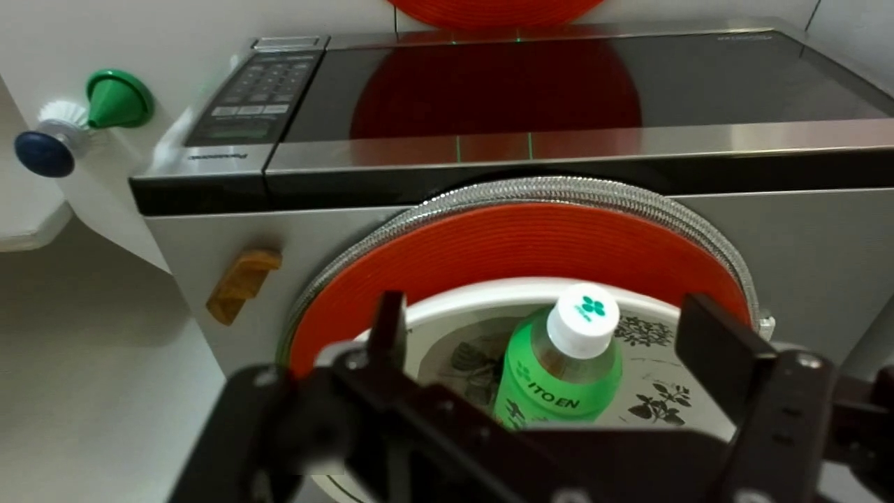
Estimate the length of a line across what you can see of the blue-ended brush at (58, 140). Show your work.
True size: about 6.6 cm
Edge pixels: (38, 117), (75, 160)
Apparent size = sqrt((75 - 38)^2 + (160 - 117)^2) = 57 px
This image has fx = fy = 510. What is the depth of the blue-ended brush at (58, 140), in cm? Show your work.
Depth = focal length * true size / apparent size = 510 * 6.6 / 57 = 59.1 cm
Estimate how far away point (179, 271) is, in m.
0.368
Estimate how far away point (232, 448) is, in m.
0.088
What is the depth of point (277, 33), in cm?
55.8
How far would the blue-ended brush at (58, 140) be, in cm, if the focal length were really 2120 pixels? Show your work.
Depth = focal length * true size / apparent size = 2120 * 6.6 / 57 = 245.5 cm
